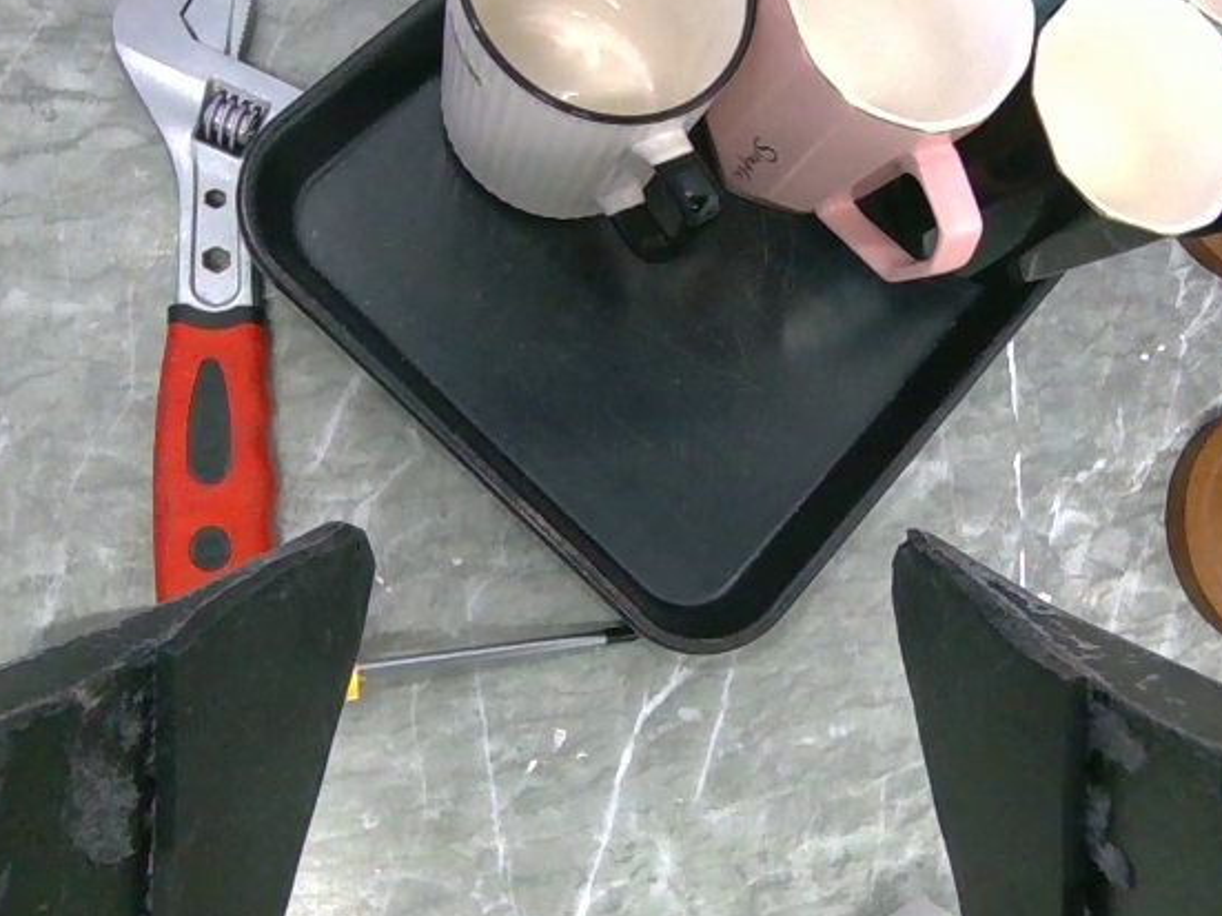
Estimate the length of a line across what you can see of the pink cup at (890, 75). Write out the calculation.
Real span ≈ 7.4 cm
Edges: (753, 37), (996, 105)
Span in pixels = √((996 − 753)² + (105 − 37)²) = 252 px
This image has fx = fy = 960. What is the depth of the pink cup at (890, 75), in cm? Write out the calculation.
Depth = focal length × real span / span in pixels = 960 × 7.4 / 252 = 28.2 cm
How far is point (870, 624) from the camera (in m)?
0.38
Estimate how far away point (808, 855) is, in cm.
35.7
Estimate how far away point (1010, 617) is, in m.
0.10
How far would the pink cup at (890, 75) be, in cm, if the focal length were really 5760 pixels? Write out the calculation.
Depth = focal length × real span / span in pixels = 5760 × 7.4 / 252 = 169.1 cm
